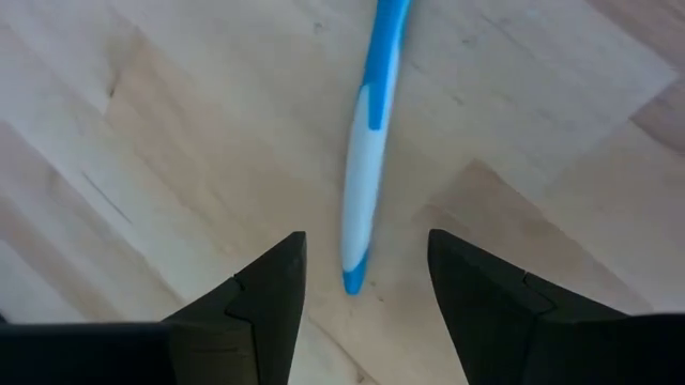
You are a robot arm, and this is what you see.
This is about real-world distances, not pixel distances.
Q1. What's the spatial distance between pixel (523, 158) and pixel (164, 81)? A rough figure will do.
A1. 126 millimeters

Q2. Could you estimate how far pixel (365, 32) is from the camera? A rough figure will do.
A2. 100 millimeters

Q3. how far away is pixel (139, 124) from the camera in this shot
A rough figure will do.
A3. 141 millimeters

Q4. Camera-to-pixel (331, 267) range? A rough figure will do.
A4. 127 millimeters

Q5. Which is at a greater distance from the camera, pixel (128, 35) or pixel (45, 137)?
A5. Pixel (45, 137)

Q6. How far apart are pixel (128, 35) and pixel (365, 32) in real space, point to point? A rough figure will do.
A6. 94 millimeters

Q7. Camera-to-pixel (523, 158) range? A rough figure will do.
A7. 94 millimeters

